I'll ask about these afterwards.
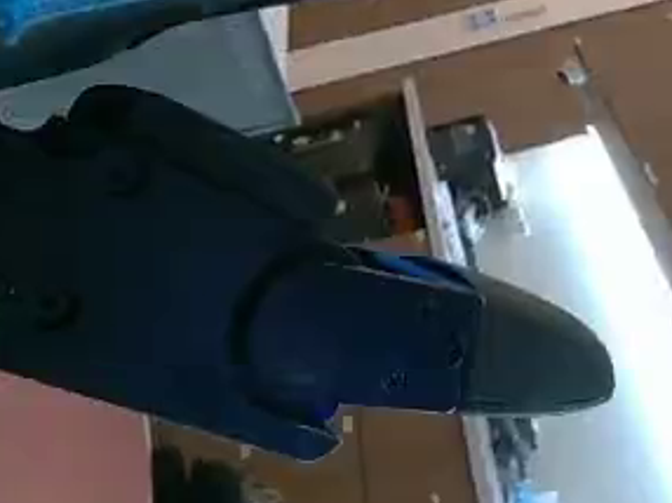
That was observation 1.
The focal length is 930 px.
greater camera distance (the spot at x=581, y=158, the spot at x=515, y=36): spot at x=515, y=36
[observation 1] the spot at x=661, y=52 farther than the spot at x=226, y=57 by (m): 2.10
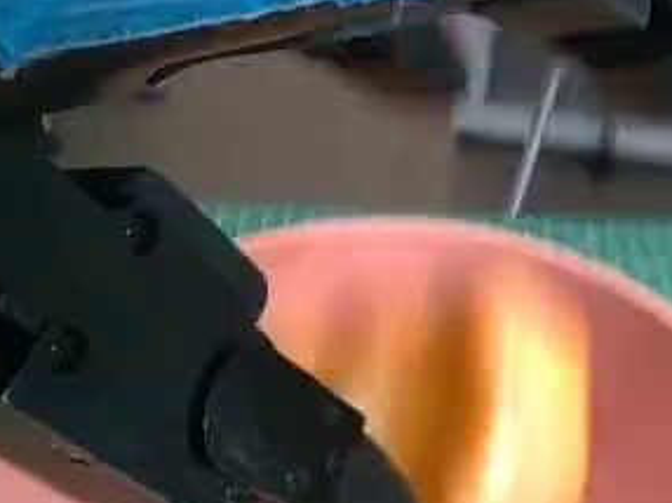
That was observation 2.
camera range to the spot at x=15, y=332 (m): 0.09
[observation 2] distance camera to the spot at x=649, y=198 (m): 1.56
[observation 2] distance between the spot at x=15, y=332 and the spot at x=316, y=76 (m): 1.76
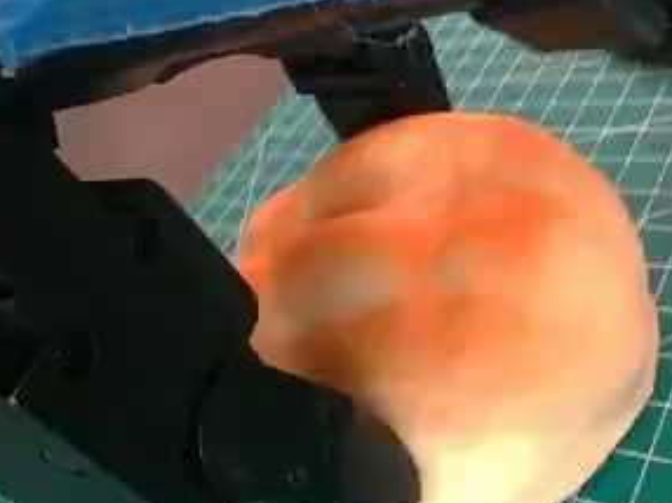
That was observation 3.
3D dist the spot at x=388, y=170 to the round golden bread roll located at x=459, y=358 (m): 0.03
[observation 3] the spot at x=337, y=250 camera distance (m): 0.13
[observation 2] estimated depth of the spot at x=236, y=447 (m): 0.11
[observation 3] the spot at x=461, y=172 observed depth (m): 0.13
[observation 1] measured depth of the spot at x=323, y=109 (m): 3.46
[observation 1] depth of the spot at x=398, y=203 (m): 3.03
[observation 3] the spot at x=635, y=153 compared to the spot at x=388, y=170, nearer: spot at x=388, y=170
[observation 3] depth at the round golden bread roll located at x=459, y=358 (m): 0.12
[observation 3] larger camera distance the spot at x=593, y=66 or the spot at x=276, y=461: spot at x=593, y=66
